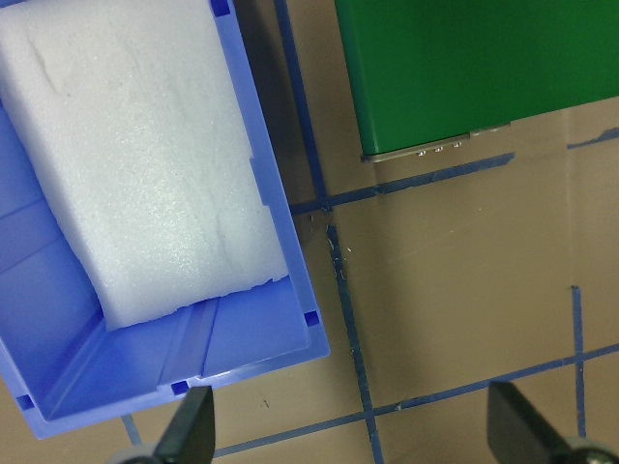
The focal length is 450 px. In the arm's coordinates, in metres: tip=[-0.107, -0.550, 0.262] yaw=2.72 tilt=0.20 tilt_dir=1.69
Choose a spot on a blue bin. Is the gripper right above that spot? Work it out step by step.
Blue bin: at (73, 374)
Where the gripper would land: (311, 271)
Offset right in the image ~ -0.171 m
Offset up in the image ~ -0.086 m
Image right, in the arm's axes = (cos(yaw), sin(yaw)) = (cos(2.72), sin(2.72)) = (-0.912, 0.409)
Image up, in the arm's axes = (-sin(yaw), cos(yaw)) = (-0.409, -0.912)
Move = offset right * image right + offset up * image up = -0.171 * (-0.912, 0.409) + (-0.086) * (-0.409, -0.912) = (0.191, 0.008) m
Goal = tip + move = (-0.107, -0.550) + (0.191, 0.008) = (0.084, -0.542) m
Distance to move = sqrt(0.191**2 + 0.008**2) = 0.191 m
Lined up (within 0.02 m)? 0.191 >= 0.02, so no
